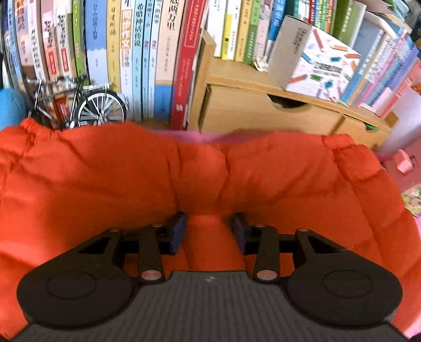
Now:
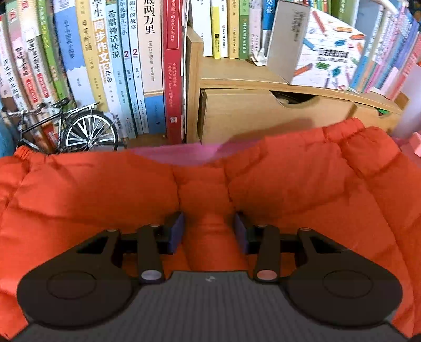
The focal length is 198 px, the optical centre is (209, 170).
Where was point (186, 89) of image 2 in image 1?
[194, 83]
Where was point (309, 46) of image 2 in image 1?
[306, 59]
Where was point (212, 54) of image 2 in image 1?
[220, 55]
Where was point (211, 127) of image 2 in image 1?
[211, 119]
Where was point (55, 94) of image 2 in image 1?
[74, 70]
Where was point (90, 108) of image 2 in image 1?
[105, 88]
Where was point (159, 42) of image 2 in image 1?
[177, 38]
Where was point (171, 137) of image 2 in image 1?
[174, 123]
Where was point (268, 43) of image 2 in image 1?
[271, 52]
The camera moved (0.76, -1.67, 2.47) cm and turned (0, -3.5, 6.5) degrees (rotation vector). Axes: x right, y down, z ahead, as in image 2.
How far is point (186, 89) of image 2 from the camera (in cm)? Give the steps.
In image 1: (194, 83)
Lens distortion: too large to triangulate
Depth ≈ 17.8 cm
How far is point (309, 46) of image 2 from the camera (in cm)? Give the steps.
In image 1: (306, 59)
Lens distortion: too large to triangulate
Depth ≈ 15.1 cm
